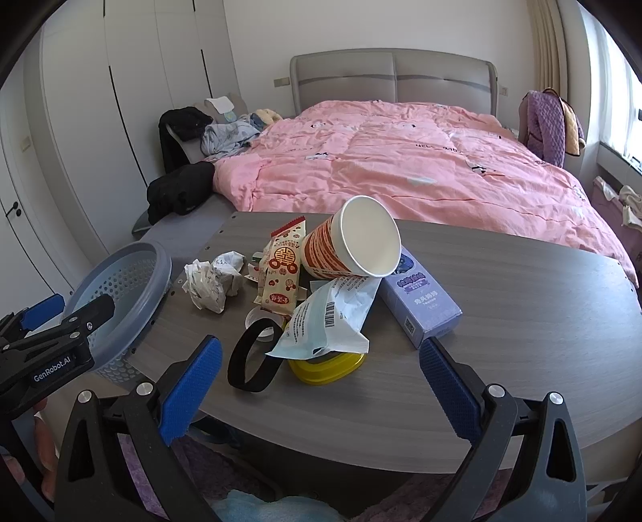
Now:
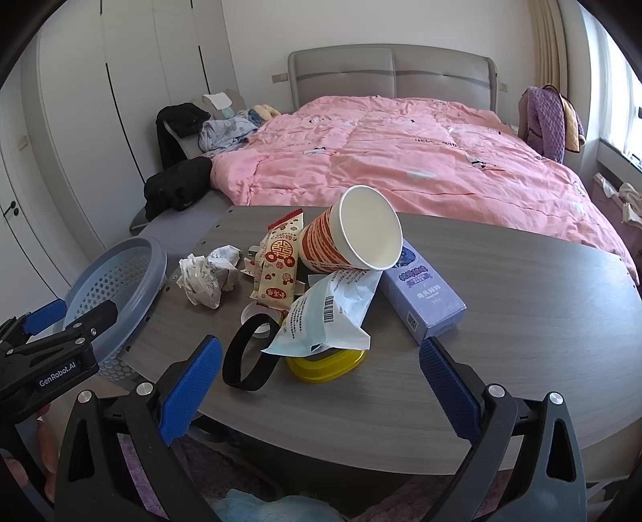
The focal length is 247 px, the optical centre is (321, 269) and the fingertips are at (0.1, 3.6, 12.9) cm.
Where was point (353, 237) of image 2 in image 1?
[353, 245]
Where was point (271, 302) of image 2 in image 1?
[274, 307]
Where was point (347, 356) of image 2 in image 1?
[347, 359]
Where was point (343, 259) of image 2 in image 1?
[343, 266]
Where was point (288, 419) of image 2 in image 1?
[290, 419]
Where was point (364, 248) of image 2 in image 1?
[364, 256]
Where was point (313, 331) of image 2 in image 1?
[314, 335]
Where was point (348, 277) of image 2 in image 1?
[349, 283]
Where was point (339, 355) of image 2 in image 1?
[339, 359]
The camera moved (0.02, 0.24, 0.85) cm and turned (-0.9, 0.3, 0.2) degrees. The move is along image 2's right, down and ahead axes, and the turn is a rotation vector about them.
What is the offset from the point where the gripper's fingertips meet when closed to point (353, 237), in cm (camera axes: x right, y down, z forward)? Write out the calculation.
Match in image 1: (353, 245)
Lens distortion: small
Without the rotation = (353, 245) rotated by (0.9, -0.3, -0.2) degrees = (352, 241)
Disparity in y = 241 - 237 = 4 px, too small to triangulate
Depth ≈ 20.6 cm
Right of the camera = (x - centre x) * depth / focal length = (353 - 321) * 20.6 / 247 = 2.7 cm
Down from the camera = (y - centre y) * depth / focal length = (237 - 269) * 20.6 / 247 = -2.7 cm
From the fingertips = (right, down, depth) - fingertips = (2.7, -2.7, 20.6) - (0.1, 3.6, 12.9) = (2.6, -6.3, 7.7) cm
Between the fingers? no
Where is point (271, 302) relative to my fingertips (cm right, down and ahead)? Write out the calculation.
Match in image 1: (274, 307)
Lens distortion: small
Without the rotation = (274, 307) rotated by (0.9, -0.3, -0.2) degrees = (273, 303)
Disparity in x = 273 - 271 = 2 px, too small to triangulate
Depth ≈ 21.4 cm
Right of the camera ≈ -4.5 cm
Down from the camera ≈ 2.9 cm
From the fingertips = (right, down, depth) - fingertips = (-4.5, 2.9, 21.4) - (0.1, 3.6, 12.9) = (-4.6, -0.7, 8.5) cm
Between the fingers? no
